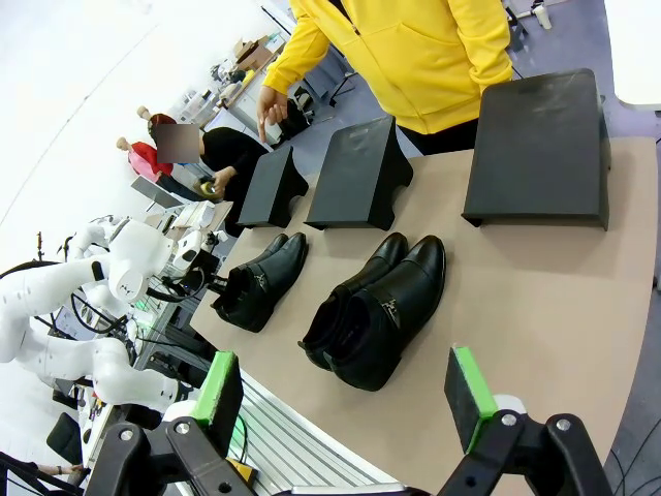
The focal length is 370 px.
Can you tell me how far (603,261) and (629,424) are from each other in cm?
85.6

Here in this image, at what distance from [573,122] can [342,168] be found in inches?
20.00

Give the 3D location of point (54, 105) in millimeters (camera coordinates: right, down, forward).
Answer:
(-3511, -1896, 3532)

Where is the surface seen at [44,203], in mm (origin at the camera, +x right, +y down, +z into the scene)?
(-3653, -671, 3748)

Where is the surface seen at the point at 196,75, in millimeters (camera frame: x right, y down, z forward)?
(-1823, -2432, 4442)

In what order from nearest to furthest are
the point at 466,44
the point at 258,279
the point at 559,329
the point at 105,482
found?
the point at 105,482, the point at 559,329, the point at 466,44, the point at 258,279

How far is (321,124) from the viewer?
3.90m

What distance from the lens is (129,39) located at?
3.83 metres

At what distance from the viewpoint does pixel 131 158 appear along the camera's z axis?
419.5cm

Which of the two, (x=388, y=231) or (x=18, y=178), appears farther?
(x=18, y=178)

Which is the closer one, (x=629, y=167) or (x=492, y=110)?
(x=629, y=167)

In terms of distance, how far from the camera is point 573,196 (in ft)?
1.33

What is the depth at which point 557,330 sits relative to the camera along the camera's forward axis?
40.4 cm

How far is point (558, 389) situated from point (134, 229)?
31.23 inches

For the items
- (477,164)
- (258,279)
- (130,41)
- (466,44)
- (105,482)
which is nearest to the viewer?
(105,482)

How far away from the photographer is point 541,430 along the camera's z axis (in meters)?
0.09

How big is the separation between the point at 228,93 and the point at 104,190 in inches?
81.13

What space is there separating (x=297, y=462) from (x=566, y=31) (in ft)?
9.44

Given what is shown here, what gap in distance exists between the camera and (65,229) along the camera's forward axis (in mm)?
3962

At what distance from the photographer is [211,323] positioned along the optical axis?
106.5 centimetres

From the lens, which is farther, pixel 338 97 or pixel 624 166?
pixel 338 97

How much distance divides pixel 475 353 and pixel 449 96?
0.62m

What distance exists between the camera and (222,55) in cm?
453.1
